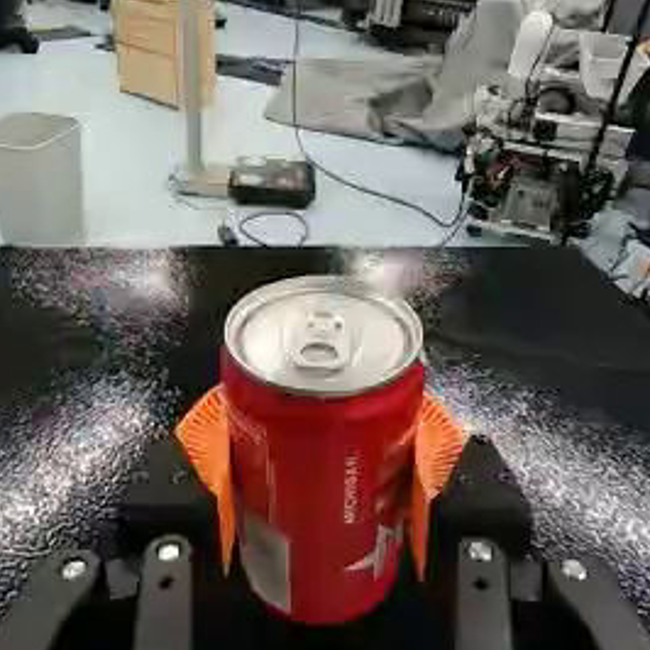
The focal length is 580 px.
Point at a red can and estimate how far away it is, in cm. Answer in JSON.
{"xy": [328, 494], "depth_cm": 17.0}
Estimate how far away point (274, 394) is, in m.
0.153
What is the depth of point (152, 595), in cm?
11.6
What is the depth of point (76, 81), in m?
3.716
